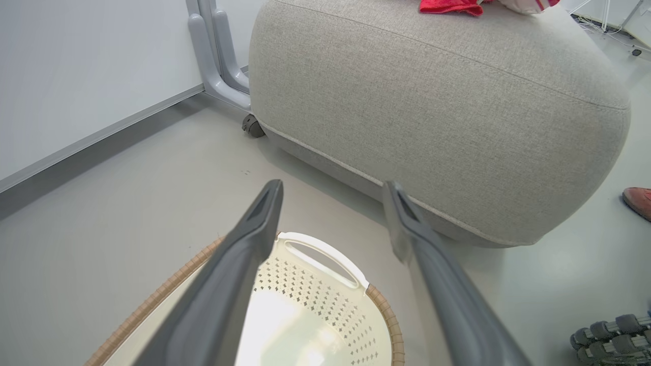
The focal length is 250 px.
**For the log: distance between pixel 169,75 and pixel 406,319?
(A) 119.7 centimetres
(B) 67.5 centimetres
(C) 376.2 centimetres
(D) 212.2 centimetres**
B

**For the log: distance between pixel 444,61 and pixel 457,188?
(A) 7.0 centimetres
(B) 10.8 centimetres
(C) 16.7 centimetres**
C

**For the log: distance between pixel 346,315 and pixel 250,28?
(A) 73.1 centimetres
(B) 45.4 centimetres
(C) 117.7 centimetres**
A

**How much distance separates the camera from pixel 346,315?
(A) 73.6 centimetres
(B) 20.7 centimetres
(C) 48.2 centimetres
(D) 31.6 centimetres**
D

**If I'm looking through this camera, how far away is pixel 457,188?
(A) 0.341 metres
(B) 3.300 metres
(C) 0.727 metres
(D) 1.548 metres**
A

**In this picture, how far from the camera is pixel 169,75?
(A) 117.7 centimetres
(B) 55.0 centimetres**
B

